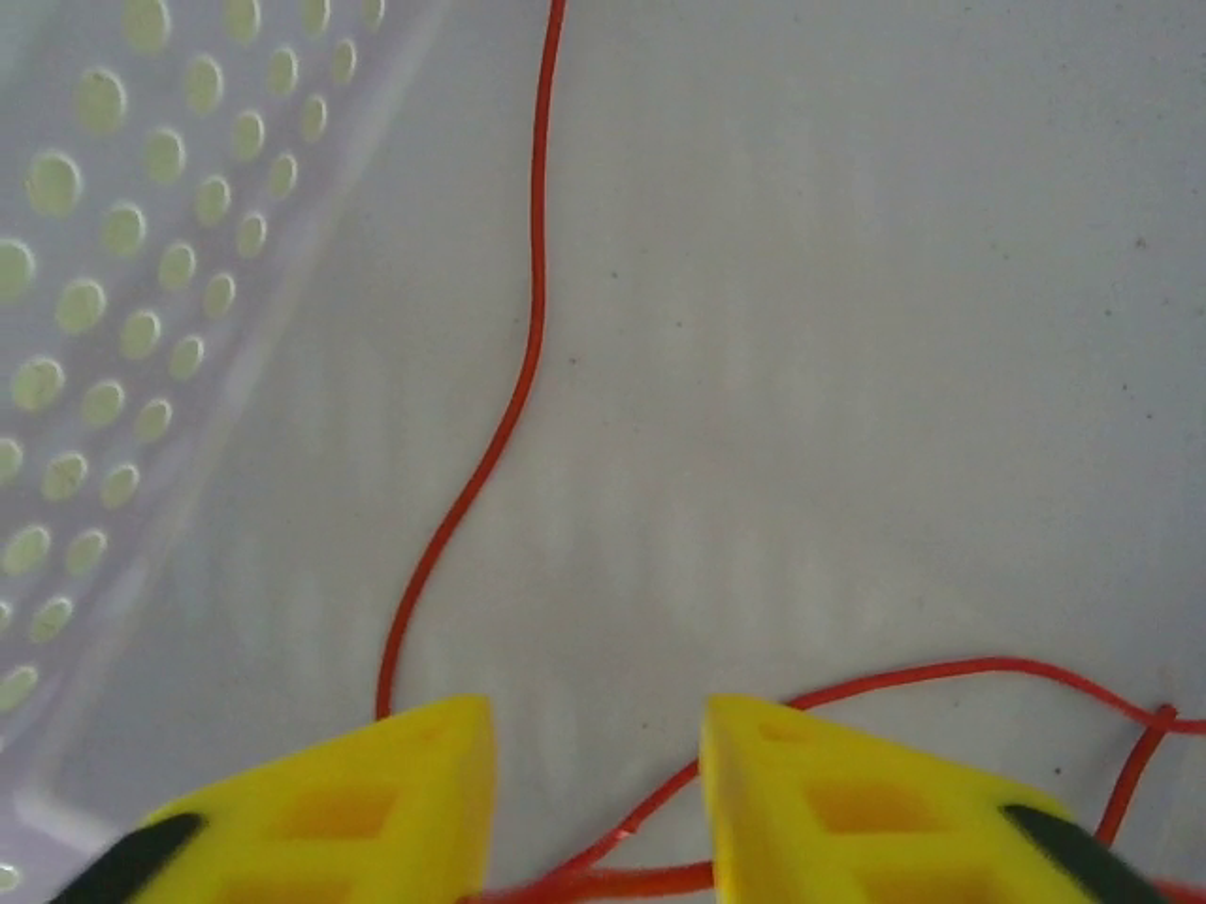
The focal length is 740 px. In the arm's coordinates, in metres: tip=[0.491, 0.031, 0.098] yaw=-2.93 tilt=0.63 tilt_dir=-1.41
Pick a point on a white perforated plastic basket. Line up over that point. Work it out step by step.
White perforated plastic basket: at (869, 413)
Where the gripper would land: (584, 671)
Offset right in the image ≈ 0.067 m
Offset up in the image ≈ 0.057 m
Image right, in the arm's axes = (cos(yaw), sin(yaw)) = (cos(-2.93), sin(-2.93)) = (-0.978, -0.210)
Image up, in the arm's axes = (-sin(yaw), cos(yaw)) = (0.210, -0.978)
Move = offset right × image right + offset up × image up = 0.067 × (-0.978, -0.210) + 0.057 × (0.210, -0.978) = (-0.054, -0.070) m
Target = tip + move = (0.491, 0.031) + (-0.054, -0.070) = (0.437, -0.039) m
Length of the move = √((-0.054)² + (-0.070)²) = 0.088 m
Lined up to begin with (within 0.02 m)? 0.088 ≥ 0.02, so no
